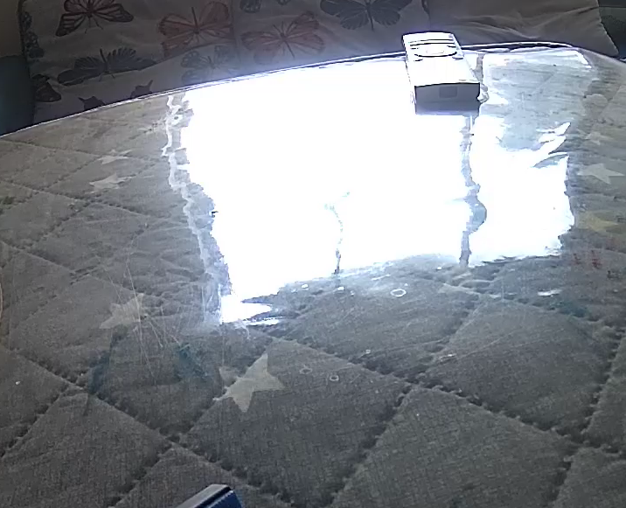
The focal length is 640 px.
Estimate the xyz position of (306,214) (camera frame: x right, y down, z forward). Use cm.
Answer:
(-0.3, -1.8, 29.6)

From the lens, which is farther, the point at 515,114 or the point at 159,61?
the point at 159,61

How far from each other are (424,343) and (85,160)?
0.29 metres

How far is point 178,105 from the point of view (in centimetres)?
48.9

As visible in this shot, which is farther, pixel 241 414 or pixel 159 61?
pixel 159 61

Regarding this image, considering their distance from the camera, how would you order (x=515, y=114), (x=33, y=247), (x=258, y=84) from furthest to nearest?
(x=258, y=84) → (x=515, y=114) → (x=33, y=247)

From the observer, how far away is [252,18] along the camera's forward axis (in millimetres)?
1682

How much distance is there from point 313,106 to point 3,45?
5.792ft

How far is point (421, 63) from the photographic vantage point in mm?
465

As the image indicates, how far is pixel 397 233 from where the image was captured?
0.888 feet

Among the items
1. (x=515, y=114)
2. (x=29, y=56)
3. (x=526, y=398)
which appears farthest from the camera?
(x=29, y=56)

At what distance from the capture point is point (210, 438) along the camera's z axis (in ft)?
0.59

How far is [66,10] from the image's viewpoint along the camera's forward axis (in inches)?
64.27

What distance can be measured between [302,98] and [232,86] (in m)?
0.09

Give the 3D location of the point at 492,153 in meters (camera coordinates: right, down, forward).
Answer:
(0.095, -0.055, 0.338)

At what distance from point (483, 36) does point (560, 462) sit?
1774 mm

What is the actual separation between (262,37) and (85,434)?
1626mm

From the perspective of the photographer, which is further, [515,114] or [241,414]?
[515,114]

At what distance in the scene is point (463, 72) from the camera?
43.9cm

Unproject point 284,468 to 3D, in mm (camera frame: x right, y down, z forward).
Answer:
(-9, 56, 167)

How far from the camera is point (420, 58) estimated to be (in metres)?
0.48

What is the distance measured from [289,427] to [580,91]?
365 mm

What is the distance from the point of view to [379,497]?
15.4 cm
